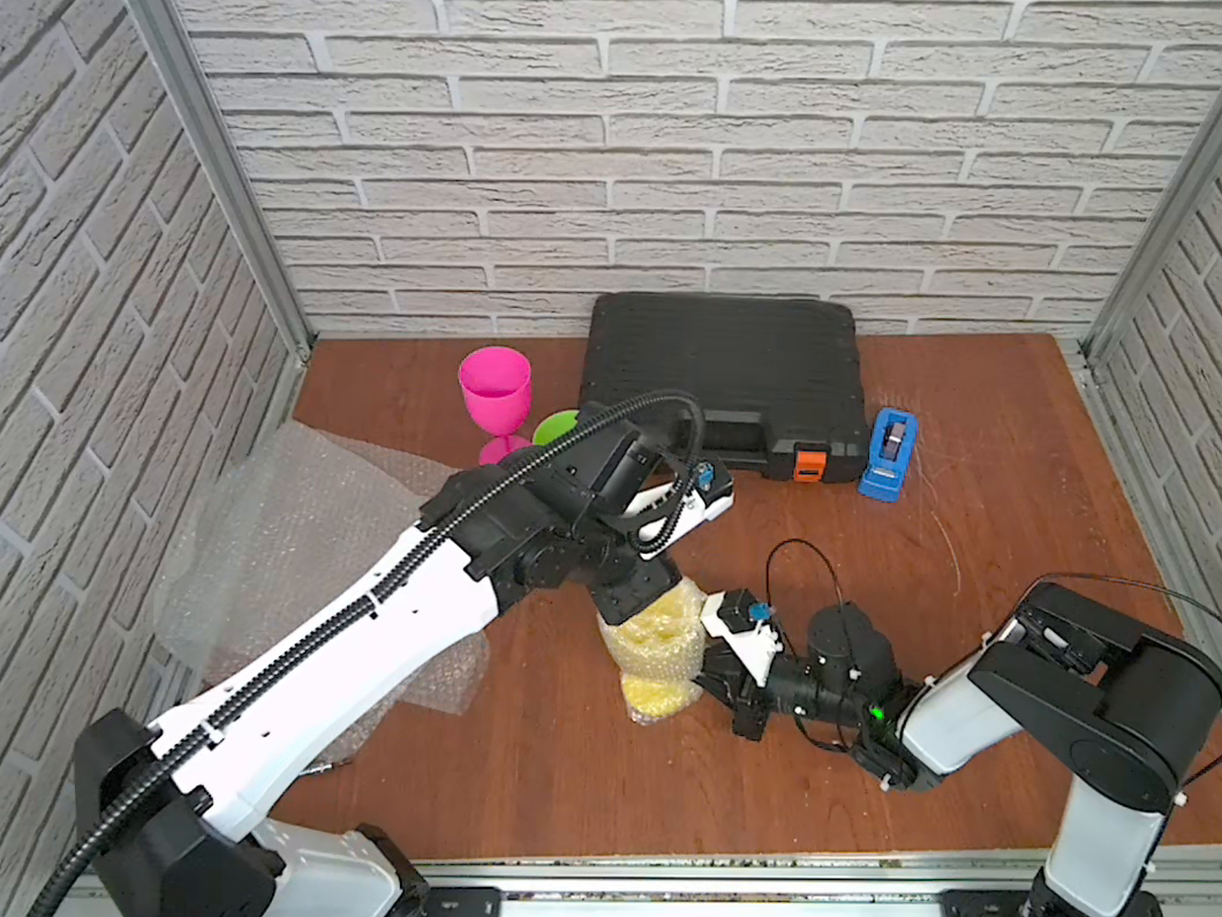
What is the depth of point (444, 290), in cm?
120.2
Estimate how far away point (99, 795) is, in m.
0.402
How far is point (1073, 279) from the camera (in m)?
1.181
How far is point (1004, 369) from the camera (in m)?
1.216
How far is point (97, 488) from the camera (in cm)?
81.6
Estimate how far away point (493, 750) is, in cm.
86.1
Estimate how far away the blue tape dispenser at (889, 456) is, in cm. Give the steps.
Real span: about 12.4 cm
Edges: (880, 503), (898, 409)
Apparent span = sqrt((898 - 880)^2 + (503 - 409)^2) = 96 px
Focal length: about 830 px
Distance = focal length * real span / apparent span = 830 * 12.4 / 96 = 107.2 cm
